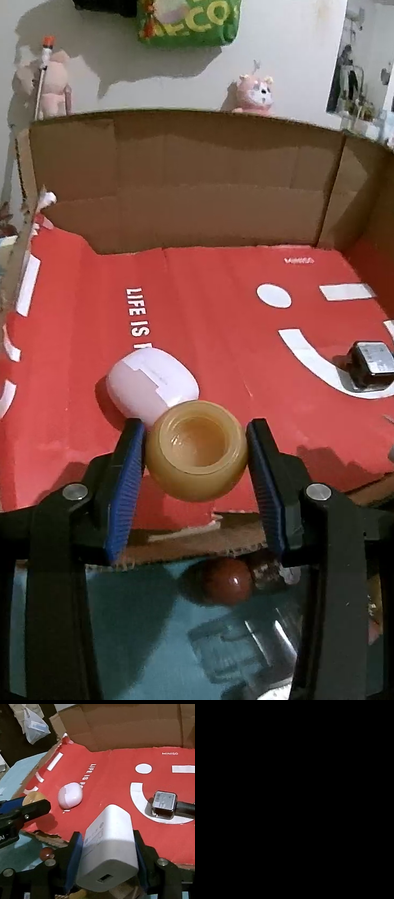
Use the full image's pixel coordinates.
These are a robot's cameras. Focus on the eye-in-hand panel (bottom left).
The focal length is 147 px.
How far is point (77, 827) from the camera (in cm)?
22.3
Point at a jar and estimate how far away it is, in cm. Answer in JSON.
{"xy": [33, 797], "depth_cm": 17.6}
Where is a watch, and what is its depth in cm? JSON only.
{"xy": [167, 805], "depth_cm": 17.9}
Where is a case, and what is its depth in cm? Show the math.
Position in the image: (69, 795)
Edges: (58, 801), (82, 790)
Size in pixels = √((82 - 58)² + (801 - 790)²) = 26 px
Actual size ≈ 4.7 cm
Distance = focal length × actual size / size in pixels = 147 × 4.7 / 26 = 26.6 cm
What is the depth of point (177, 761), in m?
0.26
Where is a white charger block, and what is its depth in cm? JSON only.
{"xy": [108, 851], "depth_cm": 8.1}
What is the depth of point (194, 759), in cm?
24.9
